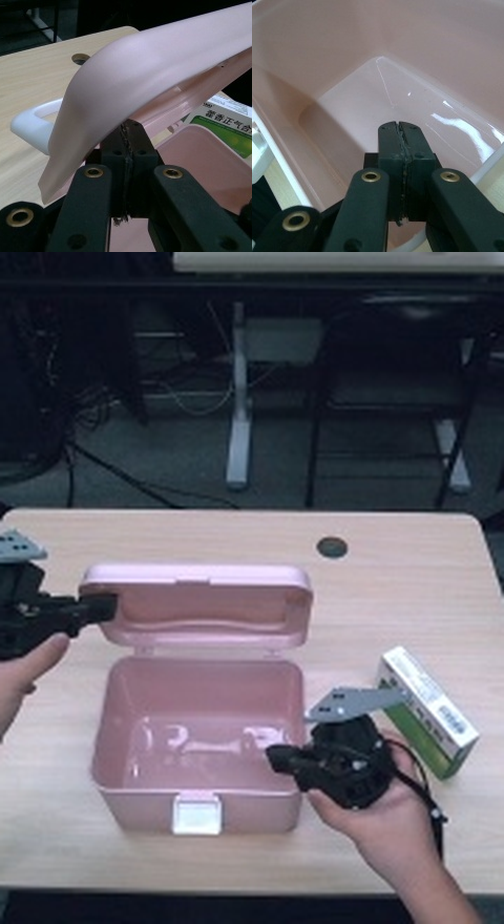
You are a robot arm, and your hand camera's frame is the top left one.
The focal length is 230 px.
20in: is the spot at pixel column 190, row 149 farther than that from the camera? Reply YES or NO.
NO

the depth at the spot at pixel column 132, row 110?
about 2.9in

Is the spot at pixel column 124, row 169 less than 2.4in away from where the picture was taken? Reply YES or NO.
NO

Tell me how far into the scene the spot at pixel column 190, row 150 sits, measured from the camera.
about 12.5in

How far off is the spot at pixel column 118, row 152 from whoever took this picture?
about 3.4in

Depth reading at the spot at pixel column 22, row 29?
about 62.6in

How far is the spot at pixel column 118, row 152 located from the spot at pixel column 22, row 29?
about 72.1in

